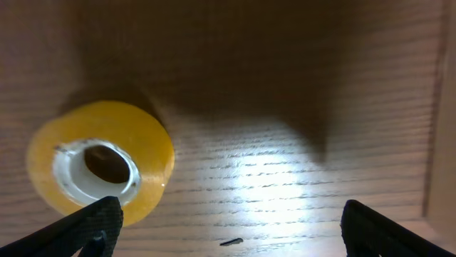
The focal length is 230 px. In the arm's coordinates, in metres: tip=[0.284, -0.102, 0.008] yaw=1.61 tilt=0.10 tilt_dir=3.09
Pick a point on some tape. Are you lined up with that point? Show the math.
Tape: pixel (100, 153)
Where the gripper would land: (227, 181)
Offset right in the picture ~ -0.060 m
Offset up in the picture ~ 0.014 m
Picture right, in the arm's axes = (cos(yaw), sin(yaw)) = (cos(1.61), sin(1.61)) = (-0.039, 0.999)
Picture up, in the arm's axes = (-sin(yaw), cos(yaw)) = (-0.999, -0.039)
Move = offset right * picture right + offset up * picture up = -0.060 * (-0.039, 0.999) + 0.014 * (-0.999, -0.039) = (-0.012, -0.060) m
New position = tip + move = (0.284, -0.102) + (-0.012, -0.060) = (0.272, -0.162) m
Length of the move = sqrt((-0.012)**2 + (-0.060)**2) = 0.061 m
Lined up (within 0.02 m)? 0.061 >= 0.02, so no
